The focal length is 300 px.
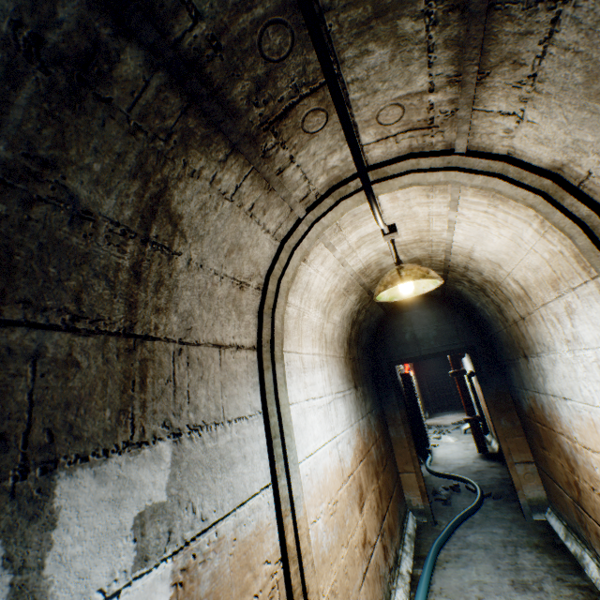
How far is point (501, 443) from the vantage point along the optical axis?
13.0ft

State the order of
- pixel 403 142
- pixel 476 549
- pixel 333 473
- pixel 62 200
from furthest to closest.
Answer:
pixel 476 549, pixel 333 473, pixel 403 142, pixel 62 200

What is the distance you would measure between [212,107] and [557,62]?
3.54ft

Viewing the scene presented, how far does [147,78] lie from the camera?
85 cm

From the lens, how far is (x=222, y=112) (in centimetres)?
104

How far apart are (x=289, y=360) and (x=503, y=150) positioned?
1605 mm

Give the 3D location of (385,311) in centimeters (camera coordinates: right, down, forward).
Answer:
(134, 18, 470)

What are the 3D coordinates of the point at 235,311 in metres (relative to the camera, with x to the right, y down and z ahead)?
(-0.32, 0.06, 1.52)

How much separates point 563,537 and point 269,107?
479cm

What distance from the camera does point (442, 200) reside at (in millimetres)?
1912

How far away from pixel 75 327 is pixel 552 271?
2.32 metres

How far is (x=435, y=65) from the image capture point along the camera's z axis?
1.06 metres

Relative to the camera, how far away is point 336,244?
7.30ft

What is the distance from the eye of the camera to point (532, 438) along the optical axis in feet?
11.6

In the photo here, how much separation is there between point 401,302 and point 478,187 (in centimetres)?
333

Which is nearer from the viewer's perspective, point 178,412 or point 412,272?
point 178,412

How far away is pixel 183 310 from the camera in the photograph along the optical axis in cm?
119

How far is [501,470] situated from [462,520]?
2231mm

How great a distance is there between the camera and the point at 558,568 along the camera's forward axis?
112 inches

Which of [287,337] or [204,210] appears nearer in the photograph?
[204,210]

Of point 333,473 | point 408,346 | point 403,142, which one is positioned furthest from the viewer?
point 408,346

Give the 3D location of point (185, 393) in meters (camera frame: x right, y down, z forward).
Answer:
(-0.43, 0.35, 1.13)
